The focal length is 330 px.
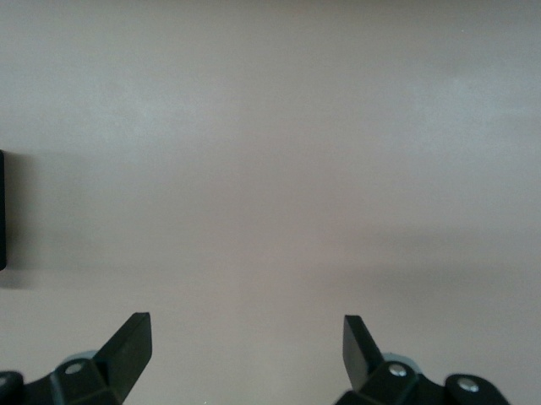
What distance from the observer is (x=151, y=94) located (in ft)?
1.826

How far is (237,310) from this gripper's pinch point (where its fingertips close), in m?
0.458

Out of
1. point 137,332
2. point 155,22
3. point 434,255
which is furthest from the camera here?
point 434,255

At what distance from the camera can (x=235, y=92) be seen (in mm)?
553

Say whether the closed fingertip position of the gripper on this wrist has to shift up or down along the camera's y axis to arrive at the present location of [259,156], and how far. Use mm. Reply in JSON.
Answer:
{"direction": "up", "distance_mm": 141}

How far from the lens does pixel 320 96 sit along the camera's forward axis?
551 millimetres

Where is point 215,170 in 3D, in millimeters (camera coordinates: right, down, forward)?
(-99, -59, 570)

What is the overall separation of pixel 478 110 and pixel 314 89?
0.918 feet

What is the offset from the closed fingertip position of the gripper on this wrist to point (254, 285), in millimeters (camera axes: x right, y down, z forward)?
(-23, 89, 428)

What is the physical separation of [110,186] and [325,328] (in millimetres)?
465

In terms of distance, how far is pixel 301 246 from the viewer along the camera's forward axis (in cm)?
58.2

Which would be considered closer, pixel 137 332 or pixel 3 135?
pixel 137 332

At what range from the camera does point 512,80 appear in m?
0.541

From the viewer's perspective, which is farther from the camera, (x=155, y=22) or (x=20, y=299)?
(x=20, y=299)

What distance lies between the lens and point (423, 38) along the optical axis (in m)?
0.536

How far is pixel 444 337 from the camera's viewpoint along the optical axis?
0.596 m

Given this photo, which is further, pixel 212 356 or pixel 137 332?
pixel 212 356

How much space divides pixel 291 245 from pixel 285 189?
0.101 m

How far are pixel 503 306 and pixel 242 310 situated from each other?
474 millimetres

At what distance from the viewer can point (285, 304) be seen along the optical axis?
0.595 meters

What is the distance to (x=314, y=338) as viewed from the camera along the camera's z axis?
602mm

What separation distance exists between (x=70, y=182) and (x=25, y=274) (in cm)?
19.6

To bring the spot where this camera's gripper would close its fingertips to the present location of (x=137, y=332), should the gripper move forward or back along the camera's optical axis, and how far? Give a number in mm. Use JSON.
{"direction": "back", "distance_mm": 29}

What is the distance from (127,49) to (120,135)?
0.475 ft

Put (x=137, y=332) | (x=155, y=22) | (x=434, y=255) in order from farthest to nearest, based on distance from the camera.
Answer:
1. (x=434, y=255)
2. (x=155, y=22)
3. (x=137, y=332)

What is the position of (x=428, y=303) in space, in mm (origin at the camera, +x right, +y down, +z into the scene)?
(282, 181, 590)

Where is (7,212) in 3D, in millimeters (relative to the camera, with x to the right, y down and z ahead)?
(-480, 15, 586)
